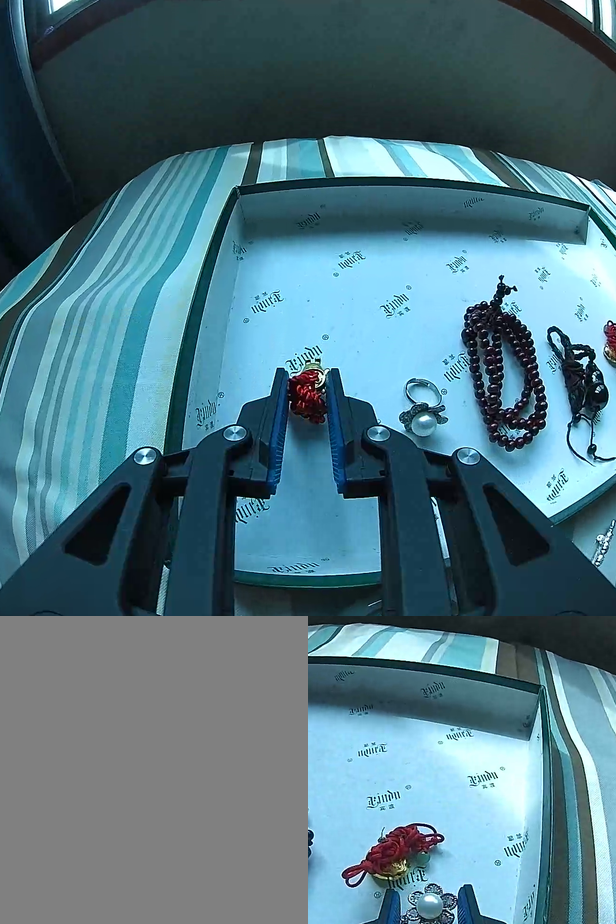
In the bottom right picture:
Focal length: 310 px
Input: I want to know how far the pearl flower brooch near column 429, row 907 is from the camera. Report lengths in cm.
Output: It's 11.4 centimetres away.
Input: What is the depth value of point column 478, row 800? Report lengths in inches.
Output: I'd say 6.9 inches.
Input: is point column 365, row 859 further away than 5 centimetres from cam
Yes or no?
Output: Yes.
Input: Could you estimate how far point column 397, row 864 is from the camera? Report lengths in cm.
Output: Its depth is about 13.4 centimetres.
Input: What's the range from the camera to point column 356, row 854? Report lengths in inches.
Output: I'd say 5.6 inches.
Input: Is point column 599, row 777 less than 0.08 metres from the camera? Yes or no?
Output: No.
